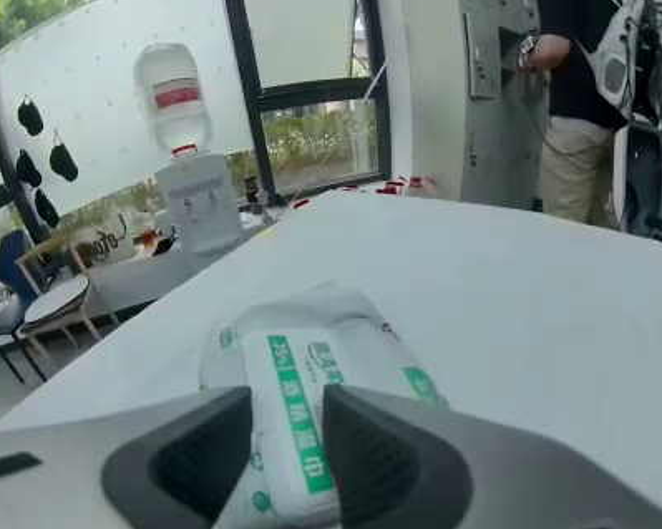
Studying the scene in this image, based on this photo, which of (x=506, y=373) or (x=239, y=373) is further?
(x=506, y=373)

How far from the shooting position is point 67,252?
1.03 m

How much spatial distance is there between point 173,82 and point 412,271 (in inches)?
43.44

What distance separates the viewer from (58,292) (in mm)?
867

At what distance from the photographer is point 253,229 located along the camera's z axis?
140.9 cm

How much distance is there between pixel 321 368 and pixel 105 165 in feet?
6.07

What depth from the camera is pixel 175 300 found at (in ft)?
0.84

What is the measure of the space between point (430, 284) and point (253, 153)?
5.061 ft

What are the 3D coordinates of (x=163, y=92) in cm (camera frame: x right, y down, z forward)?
(-63.0, -69.1, 72.2)

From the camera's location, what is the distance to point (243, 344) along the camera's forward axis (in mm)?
139

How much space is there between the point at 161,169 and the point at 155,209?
29.81 inches

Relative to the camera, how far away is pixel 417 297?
0.782 ft

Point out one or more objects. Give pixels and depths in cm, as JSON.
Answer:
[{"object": "wet wipes pack", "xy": [327, 332], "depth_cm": 15.1}]

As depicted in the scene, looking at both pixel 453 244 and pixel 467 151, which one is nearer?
pixel 453 244

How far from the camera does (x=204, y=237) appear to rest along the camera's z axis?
104.8 cm

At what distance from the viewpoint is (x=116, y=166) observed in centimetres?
116.4

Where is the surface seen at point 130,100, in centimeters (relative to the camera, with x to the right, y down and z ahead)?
(-115.7, -100.6, 102.9)

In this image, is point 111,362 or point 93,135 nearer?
point 111,362
